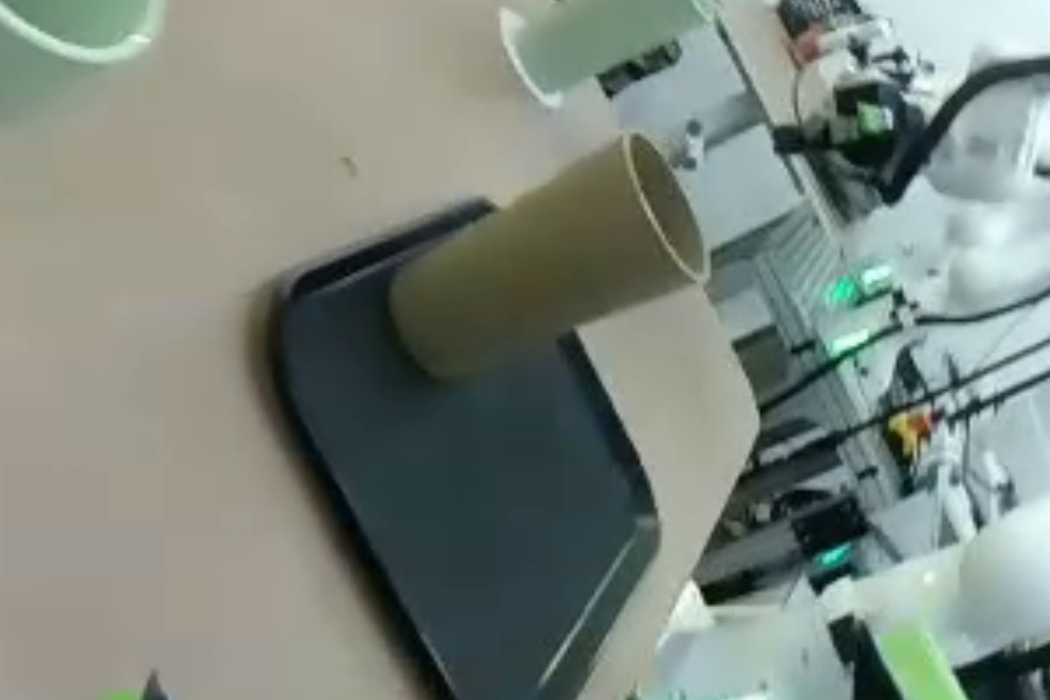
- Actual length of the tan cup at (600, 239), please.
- 17.1 cm
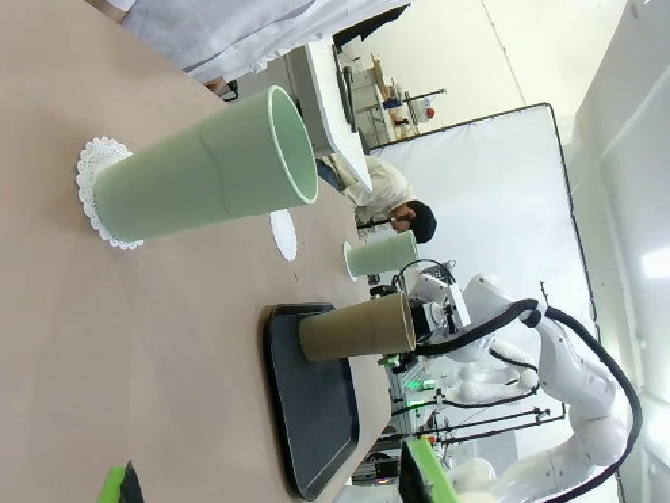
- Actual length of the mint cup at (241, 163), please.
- 17.2 cm
